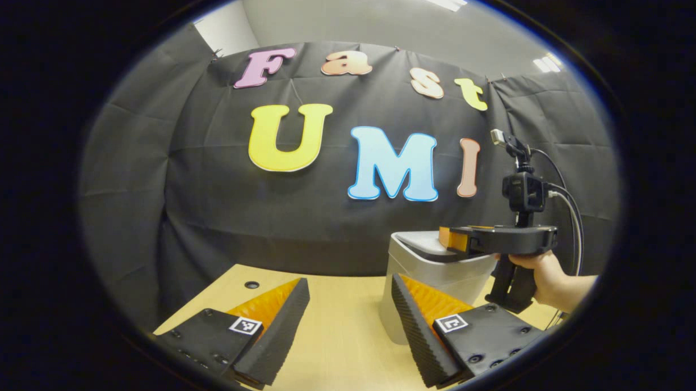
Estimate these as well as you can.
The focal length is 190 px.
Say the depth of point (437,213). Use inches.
26.0 inches

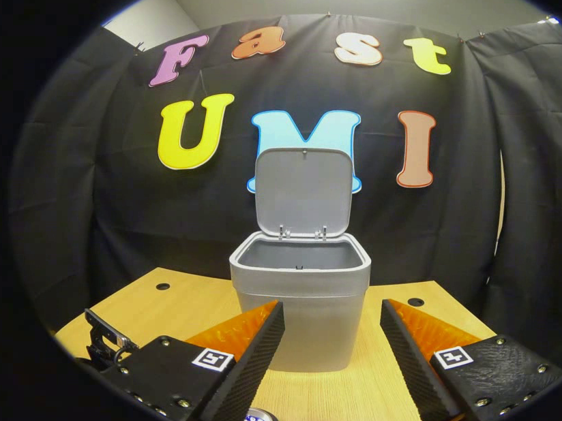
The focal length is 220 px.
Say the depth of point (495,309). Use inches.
16.6 inches

